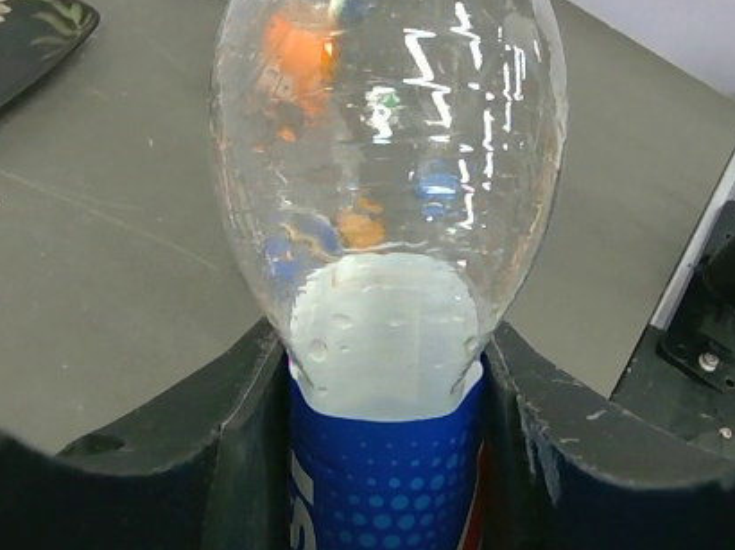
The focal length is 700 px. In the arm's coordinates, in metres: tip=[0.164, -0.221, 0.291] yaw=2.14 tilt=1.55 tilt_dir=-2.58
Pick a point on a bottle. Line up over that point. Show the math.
Bottle: pixel (389, 74)
Where the gripper would land: (384, 313)
Error right in the picture ≈ -0.015 m
Error up in the picture ≈ -0.010 m (measured in the arm's xy plane; from this camera angle, the point appears above the landing spot)
Picture right, in the arm's axes = (cos(yaw), sin(yaw)) = (cos(2.14), sin(2.14)) = (-0.539, 0.842)
Picture up, in the arm's axes = (-sin(yaw), cos(yaw)) = (-0.842, -0.539)
Move = error right × picture right + error up × picture up = -0.015 × (-0.539, 0.842) + (-0.010) × (-0.842, -0.539) = (0.017, -0.007) m
Goal = tip + move = (0.164, -0.221) + (0.017, -0.007) = (0.181, -0.228) m
Length of the move = √(0.017² + (-0.007)²) = 0.018 m
Lined up before moving (within 0.02 m)? 0.018 < 0.02, so yes
